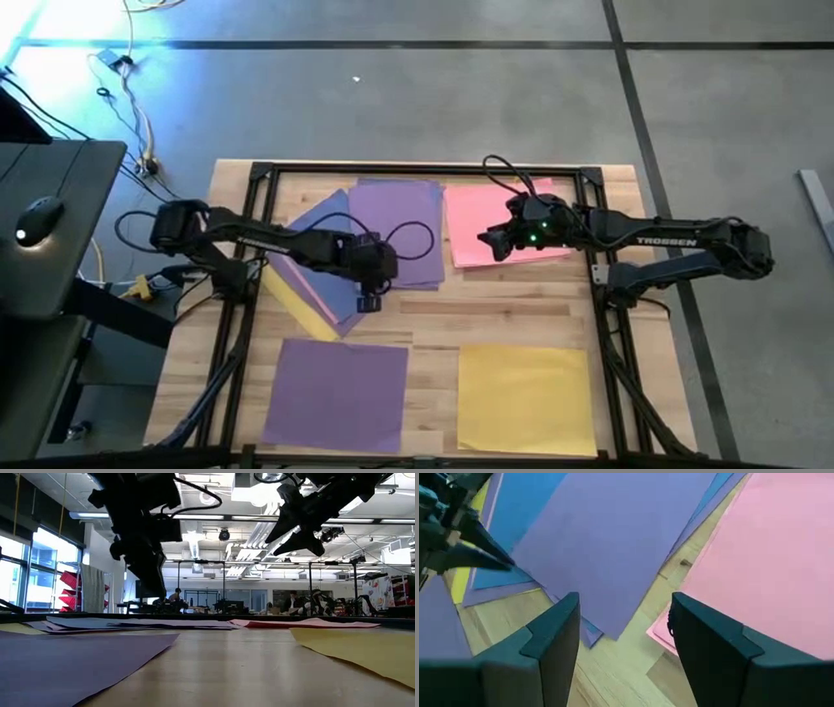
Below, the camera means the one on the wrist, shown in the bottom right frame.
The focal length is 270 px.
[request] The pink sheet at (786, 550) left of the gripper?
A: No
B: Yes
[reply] A
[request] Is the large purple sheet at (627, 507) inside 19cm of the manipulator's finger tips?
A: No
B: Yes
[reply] A
